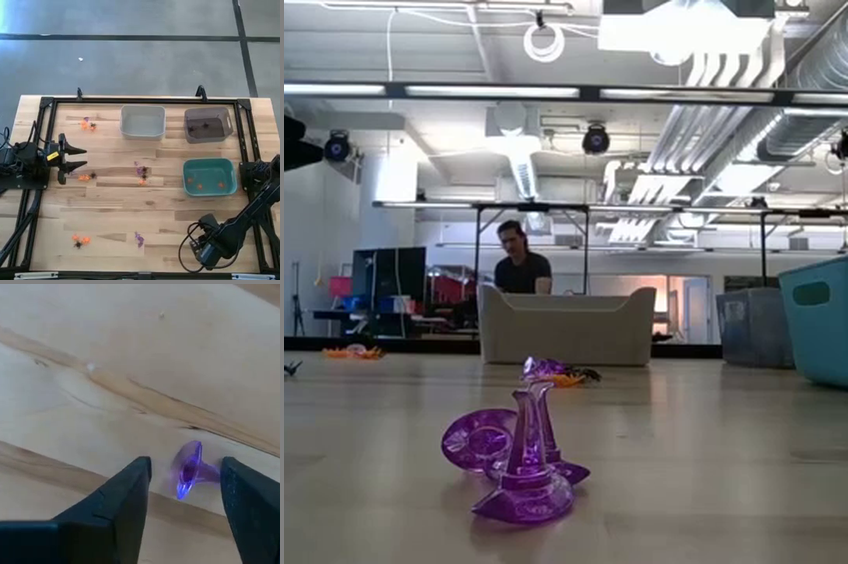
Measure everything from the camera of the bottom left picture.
(1) Depth of the purple trinket at (x=187, y=469) from the viewer?
Solution: 11.0 cm
